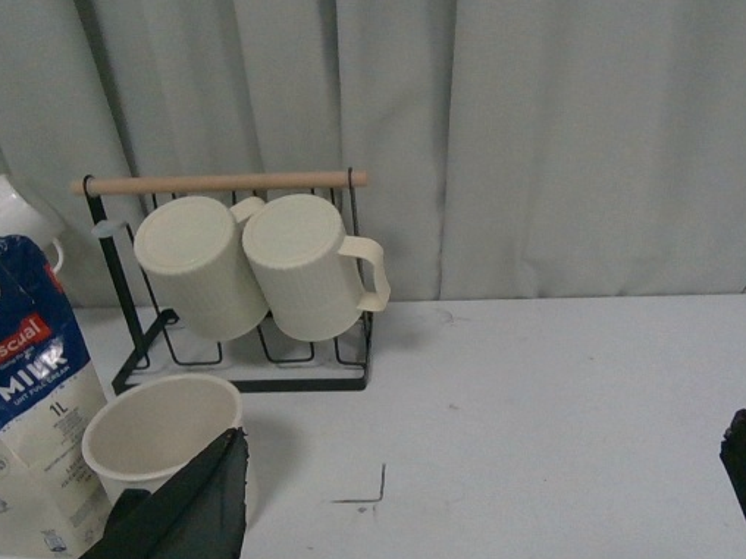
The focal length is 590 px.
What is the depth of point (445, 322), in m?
0.617
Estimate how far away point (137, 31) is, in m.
0.486
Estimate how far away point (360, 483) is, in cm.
43.3
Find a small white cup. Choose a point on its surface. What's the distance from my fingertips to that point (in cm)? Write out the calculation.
Where the fingertips would meet: at (460, 431), depth ≈ 10.0 cm
Small white cup: at (144, 436), depth ≈ 40.3 cm
Forward = object depth - fingertip depth = 40.3 - 10.0 = 30.3 cm
Right of the fingertips ≈ -19.5 cm
Down from the fingertips ≈ 7.2 cm
Total distance = √(forward² + right² + down²) = √(30.3² + (-19.5)² + 7.2²) = 36.7 cm
